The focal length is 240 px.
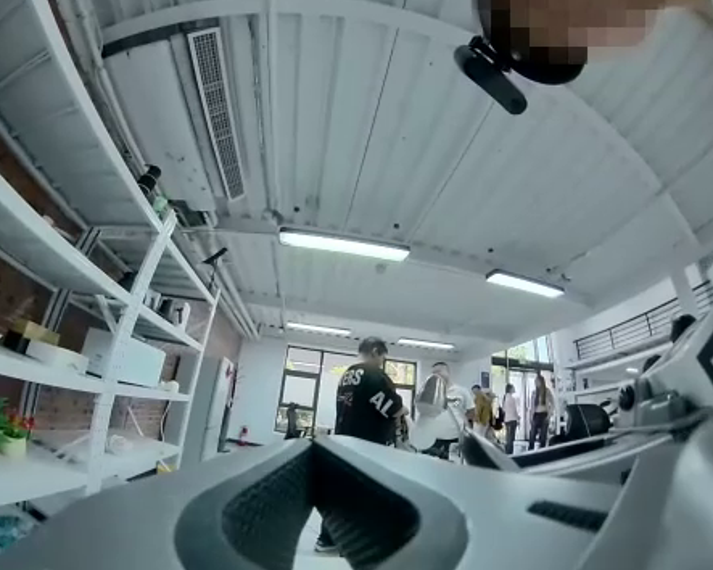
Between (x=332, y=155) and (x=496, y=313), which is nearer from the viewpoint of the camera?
(x=332, y=155)

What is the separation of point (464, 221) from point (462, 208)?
189 millimetres

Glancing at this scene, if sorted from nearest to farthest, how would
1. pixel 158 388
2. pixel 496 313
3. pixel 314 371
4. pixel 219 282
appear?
pixel 158 388
pixel 219 282
pixel 496 313
pixel 314 371

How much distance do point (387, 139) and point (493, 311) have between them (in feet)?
12.41

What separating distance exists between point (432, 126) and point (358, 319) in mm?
3529

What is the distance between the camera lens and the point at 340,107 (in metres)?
1.57

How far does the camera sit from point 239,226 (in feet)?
8.04

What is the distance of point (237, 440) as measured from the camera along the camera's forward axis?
4389mm

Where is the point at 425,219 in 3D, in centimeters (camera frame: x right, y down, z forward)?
(73.3, -69.0, 256.3)

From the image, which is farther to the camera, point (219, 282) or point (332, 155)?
point (219, 282)

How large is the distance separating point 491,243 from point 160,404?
435.4 centimetres

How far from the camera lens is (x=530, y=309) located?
412.2cm

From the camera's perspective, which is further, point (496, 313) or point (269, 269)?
point (496, 313)

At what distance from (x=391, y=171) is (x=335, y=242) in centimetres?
79.7

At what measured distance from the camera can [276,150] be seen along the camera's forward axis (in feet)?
5.80

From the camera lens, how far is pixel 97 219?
92.6cm

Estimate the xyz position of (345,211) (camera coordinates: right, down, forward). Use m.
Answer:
(-0.105, -0.761, 2.498)

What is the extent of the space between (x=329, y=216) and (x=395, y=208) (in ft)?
2.25

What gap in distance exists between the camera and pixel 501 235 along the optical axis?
2676 mm

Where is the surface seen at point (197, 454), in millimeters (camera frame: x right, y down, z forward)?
(-1748, 1904, 1947)

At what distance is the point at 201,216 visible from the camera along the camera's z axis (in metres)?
2.05

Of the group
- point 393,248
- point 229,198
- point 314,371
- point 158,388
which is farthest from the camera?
point 314,371

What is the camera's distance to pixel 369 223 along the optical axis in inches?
104.07
